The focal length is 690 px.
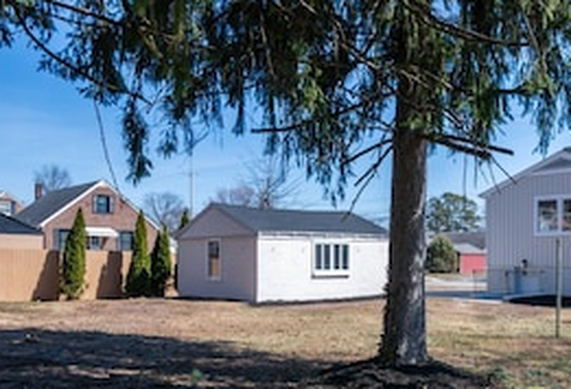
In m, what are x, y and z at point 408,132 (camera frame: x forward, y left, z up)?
(6.64, -1.14, 0.57)

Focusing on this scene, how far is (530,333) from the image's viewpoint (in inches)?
496

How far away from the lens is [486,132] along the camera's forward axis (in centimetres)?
525

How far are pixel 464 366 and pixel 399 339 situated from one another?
1.74 m

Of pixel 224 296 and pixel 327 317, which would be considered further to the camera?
pixel 224 296

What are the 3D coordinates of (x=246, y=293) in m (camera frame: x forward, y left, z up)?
(22.62, 1.32, -3.31)

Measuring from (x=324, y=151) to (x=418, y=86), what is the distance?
1617 mm

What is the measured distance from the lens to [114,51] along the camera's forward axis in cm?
499

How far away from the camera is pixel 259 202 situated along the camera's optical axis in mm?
45953

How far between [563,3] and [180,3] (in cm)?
348

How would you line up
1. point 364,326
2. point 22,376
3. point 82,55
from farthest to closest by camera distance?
point 364,326
point 22,376
point 82,55

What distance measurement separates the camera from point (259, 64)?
595cm

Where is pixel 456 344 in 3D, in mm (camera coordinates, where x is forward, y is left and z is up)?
(10798, -2639, -2349)

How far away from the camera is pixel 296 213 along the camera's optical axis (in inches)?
1018

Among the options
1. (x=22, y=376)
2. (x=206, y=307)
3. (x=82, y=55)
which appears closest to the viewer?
(x=82, y=55)

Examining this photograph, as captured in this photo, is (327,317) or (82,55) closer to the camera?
(82,55)

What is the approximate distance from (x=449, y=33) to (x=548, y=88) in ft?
2.75

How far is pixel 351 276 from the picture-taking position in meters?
25.6

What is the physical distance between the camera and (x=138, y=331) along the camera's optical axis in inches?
513

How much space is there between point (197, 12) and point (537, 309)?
1542cm

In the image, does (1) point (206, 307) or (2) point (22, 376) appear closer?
(2) point (22, 376)

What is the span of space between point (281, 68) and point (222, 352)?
5506mm

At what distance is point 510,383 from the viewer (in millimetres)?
7388
